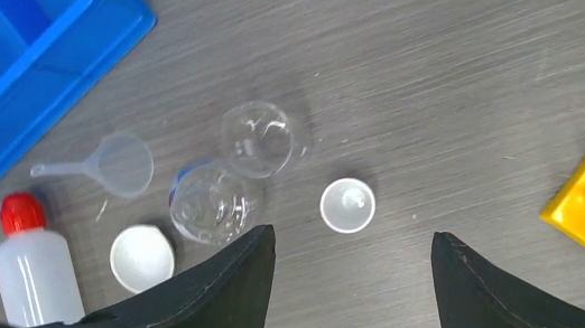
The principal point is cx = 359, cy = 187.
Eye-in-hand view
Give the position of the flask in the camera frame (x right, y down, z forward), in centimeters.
(-9.1, -4.5, 40.0)
